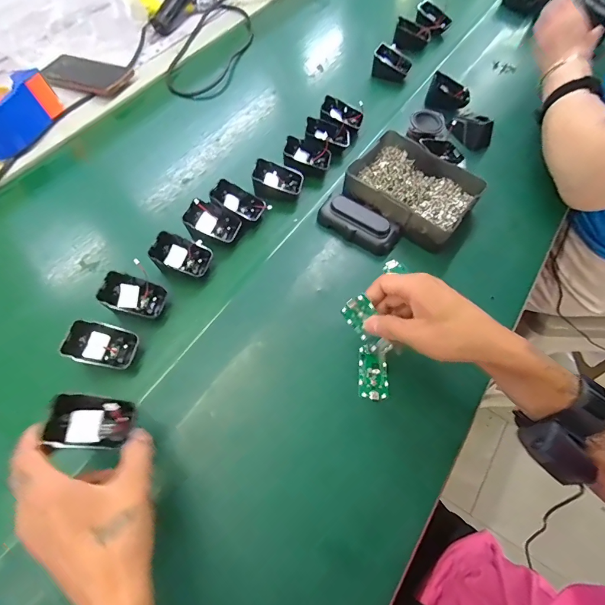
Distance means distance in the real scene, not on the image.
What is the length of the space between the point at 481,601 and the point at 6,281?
76.0 cm

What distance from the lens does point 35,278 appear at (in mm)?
596

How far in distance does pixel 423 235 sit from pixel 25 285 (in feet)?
1.997

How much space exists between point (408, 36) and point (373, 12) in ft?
2.401

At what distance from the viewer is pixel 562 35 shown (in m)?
0.575

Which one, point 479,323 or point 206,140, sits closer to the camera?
point 479,323

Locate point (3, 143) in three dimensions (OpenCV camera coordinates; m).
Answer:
(-0.447, -0.237, 0.557)

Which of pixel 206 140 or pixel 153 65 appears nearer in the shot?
pixel 206 140

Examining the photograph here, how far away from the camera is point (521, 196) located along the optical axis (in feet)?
2.293

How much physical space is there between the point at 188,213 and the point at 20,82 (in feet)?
1.168

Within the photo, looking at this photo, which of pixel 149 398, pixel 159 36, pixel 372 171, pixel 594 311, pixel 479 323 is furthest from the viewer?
pixel 159 36

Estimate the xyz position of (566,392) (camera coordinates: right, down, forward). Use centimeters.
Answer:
(22.5, 7.7, 31.5)

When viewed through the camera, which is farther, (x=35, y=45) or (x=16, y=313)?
(x=35, y=45)

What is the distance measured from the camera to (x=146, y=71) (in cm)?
67.5

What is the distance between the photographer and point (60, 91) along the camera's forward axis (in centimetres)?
63.2

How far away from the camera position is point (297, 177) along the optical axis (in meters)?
0.536

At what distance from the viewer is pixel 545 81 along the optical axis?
0.604 m

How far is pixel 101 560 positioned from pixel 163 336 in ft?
0.790

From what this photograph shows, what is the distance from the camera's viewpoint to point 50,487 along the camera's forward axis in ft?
0.825

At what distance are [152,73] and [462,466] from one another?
1140 mm

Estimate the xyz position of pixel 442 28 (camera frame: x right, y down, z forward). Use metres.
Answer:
(0.277, -0.541, 0.755)

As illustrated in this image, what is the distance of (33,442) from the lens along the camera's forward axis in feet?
0.888

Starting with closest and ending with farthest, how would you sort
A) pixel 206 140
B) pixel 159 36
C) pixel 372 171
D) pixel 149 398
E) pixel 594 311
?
pixel 149 398, pixel 372 171, pixel 206 140, pixel 594 311, pixel 159 36
